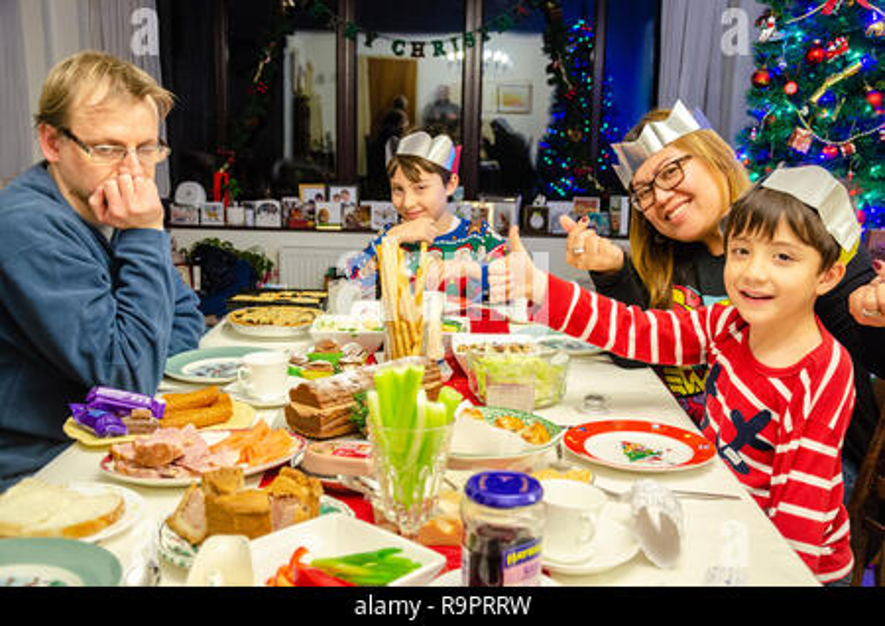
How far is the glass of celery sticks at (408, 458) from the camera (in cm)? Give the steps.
Edges: (421, 364), (384, 522)
True span ≈ 19.9 cm
Span in the image = sqrt((421 - 384)^2 + (522 - 364)^2) = 162 px
Focal length ≈ 770 px
Depth = focal length * true span / span in the image = 770 * 19.9 / 162 = 94.6 cm
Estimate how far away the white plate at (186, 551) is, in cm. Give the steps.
Edges: (157, 548), (354, 514)
True span ≈ 23.8 cm
Span in the image = sqrt((354 - 157)^2 + (548 - 514)^2) = 200 px
Depth = focal length * true span / span in the image = 770 * 23.8 / 200 = 91.6 cm
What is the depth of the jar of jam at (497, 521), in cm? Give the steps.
Edges: (502, 471), (502, 586)
True span ≈ 12.0 cm
Span in the image = 586 - 471 = 115 px
Depth = focal length * true span / span in the image = 770 * 12.0 / 115 = 80.3 cm
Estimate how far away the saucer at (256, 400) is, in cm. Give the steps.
Edges: (224, 390), (289, 391)
True span ≈ 13.2 cm
Span in the image = sqrt((289 - 224)^2 + (391 - 390)^2) = 65 px
Depth = focal length * true span / span in the image = 770 * 13.2 / 65 = 156.4 cm
